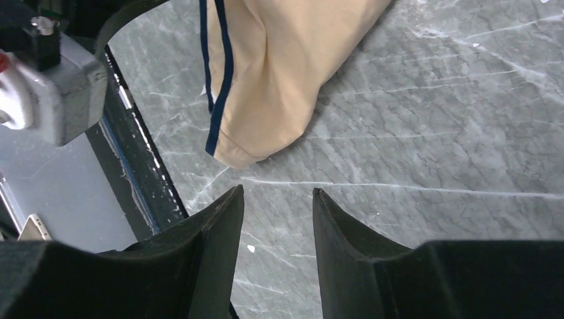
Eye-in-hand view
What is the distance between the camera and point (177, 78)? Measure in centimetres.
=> 31.1
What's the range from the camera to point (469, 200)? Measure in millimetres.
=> 204
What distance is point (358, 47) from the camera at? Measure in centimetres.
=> 21.5
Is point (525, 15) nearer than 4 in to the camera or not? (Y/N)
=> N
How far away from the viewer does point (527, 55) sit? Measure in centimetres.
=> 17.1
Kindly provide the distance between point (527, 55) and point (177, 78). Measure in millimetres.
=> 299
